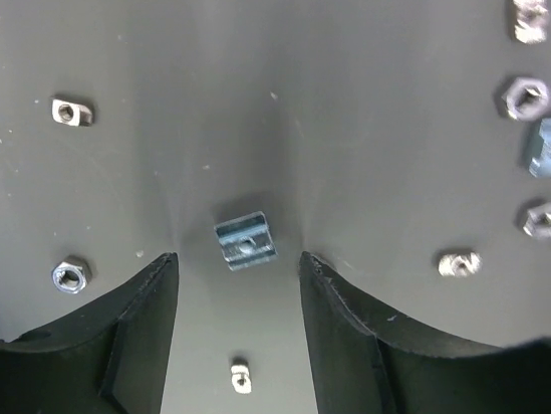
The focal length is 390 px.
After spinning the image a full circle, would the square nut located at (65,113) lie right or left of centre? left
If objects were handed over in order from the top of the image to the bottom, which of the small nut located at (72,275) or the square nut located at (65,113) would be handed over last? the small nut
Is a small leftward camera yaw a good way to centre the square nut located at (65,113)? yes
After spinning the image half a turn, is the small nut located at (72,275) on the left-hand side? no
Which side edge, right or left, would the small nut located at (72,275) leave the frame through if it took the shortest horizontal path out? left
